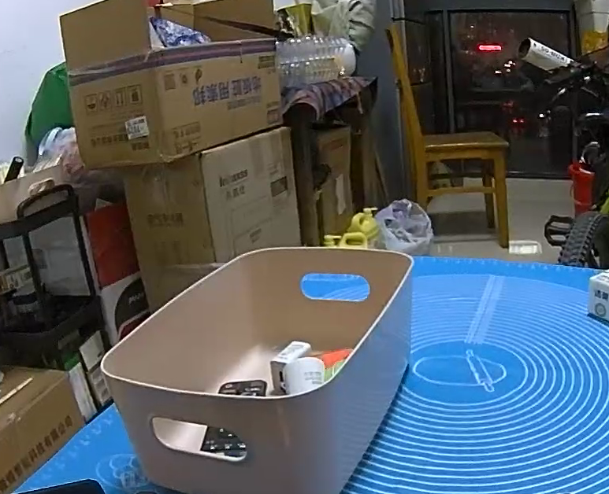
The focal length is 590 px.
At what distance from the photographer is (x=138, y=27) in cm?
108.5

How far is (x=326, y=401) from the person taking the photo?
1.223 ft

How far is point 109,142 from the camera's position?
1208 mm

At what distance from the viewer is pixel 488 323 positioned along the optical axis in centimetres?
68.3

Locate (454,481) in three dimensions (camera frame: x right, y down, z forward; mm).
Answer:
(116, 181, 423)

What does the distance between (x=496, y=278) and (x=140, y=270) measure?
3.097 ft

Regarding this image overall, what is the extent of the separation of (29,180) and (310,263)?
79.1cm

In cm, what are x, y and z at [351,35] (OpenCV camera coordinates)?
(15.4, -78.0, 205.8)

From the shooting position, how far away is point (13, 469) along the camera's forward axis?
3.300 ft

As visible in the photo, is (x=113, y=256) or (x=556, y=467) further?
(x=113, y=256)

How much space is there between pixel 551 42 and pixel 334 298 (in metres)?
3.014

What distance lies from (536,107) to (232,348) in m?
3.096

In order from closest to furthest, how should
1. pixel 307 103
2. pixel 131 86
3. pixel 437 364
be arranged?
pixel 437 364 < pixel 131 86 < pixel 307 103

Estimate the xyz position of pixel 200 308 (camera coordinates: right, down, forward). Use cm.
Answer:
(-10.5, 6.0, 58.5)

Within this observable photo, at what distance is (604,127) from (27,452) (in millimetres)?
1332

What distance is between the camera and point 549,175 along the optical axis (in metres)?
3.328

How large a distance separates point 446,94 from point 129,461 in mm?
3185

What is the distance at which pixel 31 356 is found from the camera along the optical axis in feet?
4.110

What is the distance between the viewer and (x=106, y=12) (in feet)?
3.618

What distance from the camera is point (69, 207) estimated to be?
1.260 m

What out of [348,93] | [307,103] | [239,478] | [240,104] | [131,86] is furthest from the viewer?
[348,93]

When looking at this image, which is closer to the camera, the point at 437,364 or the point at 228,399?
the point at 228,399

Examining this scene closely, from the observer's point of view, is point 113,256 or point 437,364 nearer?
point 437,364
